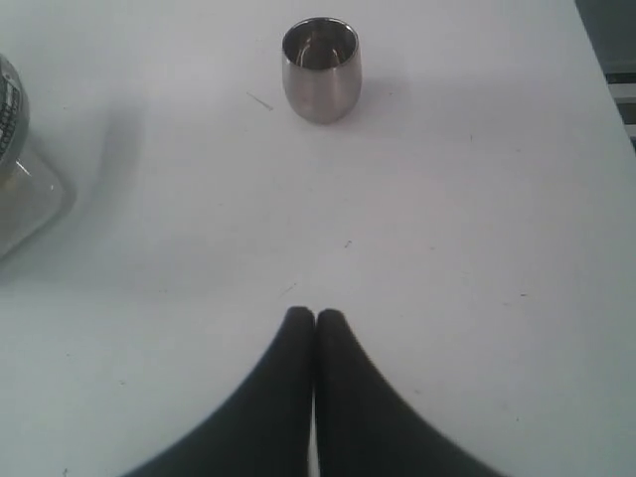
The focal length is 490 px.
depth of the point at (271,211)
43.4 cm
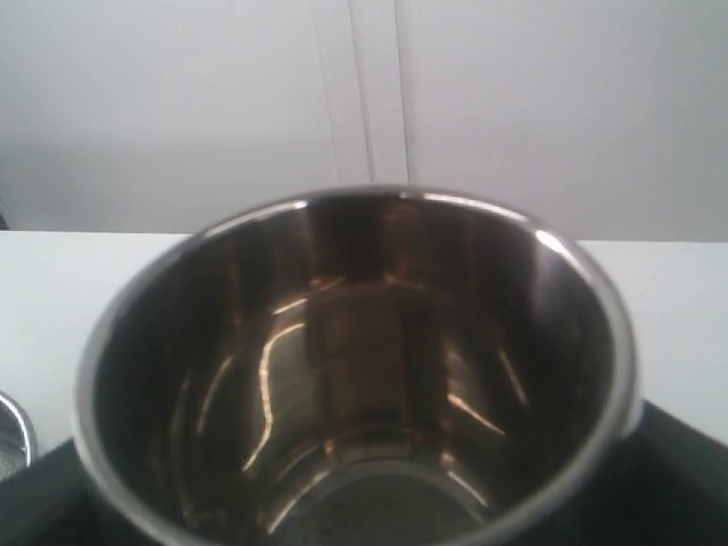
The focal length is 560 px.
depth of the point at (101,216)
112.8 cm
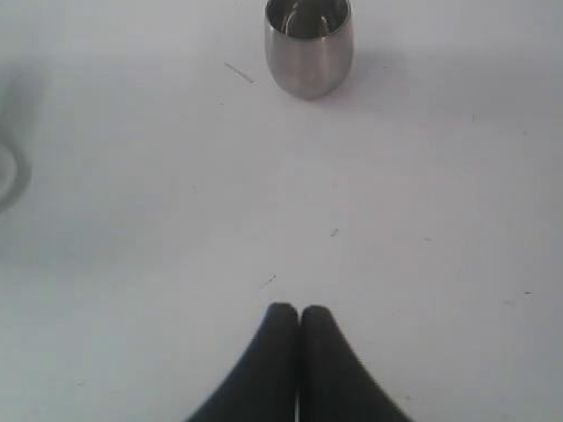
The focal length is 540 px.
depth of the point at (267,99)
48.1 cm
